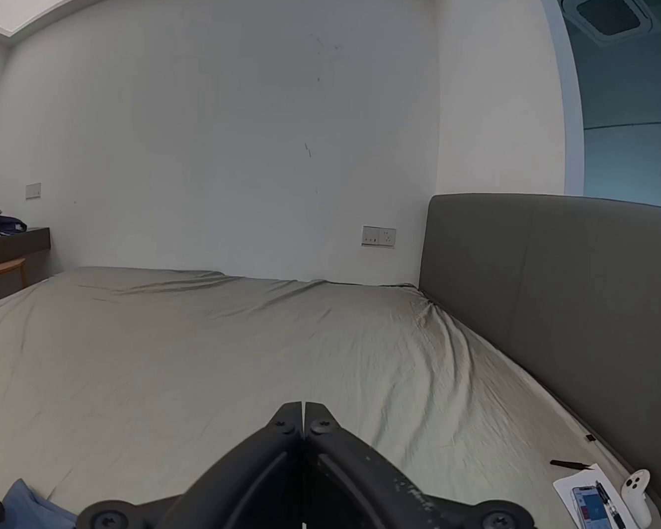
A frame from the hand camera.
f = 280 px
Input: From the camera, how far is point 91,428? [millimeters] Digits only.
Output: 313
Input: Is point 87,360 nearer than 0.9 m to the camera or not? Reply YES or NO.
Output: YES
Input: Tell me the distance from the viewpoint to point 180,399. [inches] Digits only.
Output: 18.1
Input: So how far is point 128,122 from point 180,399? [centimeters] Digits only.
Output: 148.4
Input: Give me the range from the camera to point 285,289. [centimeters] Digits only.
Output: 124.1
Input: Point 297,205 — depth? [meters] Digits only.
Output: 1.359
